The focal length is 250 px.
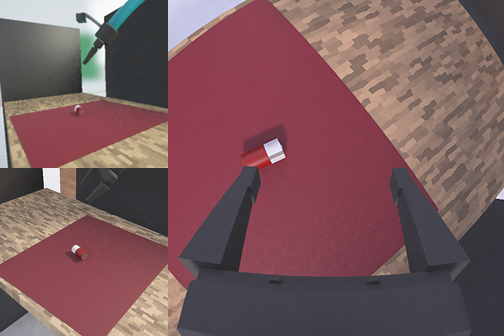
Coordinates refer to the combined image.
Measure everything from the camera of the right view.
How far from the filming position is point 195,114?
289mm

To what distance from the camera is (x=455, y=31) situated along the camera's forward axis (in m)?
0.37

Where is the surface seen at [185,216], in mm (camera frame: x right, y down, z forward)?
(-201, 65, 285)

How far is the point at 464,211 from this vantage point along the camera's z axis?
1.210 feet

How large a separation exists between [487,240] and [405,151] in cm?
46.2

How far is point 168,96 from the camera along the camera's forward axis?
280 millimetres

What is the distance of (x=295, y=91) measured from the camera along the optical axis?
0.32 metres

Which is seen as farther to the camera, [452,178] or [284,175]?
[452,178]

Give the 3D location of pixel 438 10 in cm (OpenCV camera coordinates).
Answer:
(19.3, -29.2, 36.8)

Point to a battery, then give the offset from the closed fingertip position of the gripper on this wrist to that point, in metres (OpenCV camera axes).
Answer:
(264, 154), offset (-0.078, -0.020, 0.142)

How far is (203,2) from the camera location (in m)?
0.98

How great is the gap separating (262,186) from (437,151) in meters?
0.26

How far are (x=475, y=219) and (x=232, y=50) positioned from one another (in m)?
0.47

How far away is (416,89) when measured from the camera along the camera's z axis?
35.3cm

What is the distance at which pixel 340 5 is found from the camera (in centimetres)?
33.1

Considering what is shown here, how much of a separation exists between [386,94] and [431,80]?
0.09 meters

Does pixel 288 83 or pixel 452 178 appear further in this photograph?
pixel 452 178
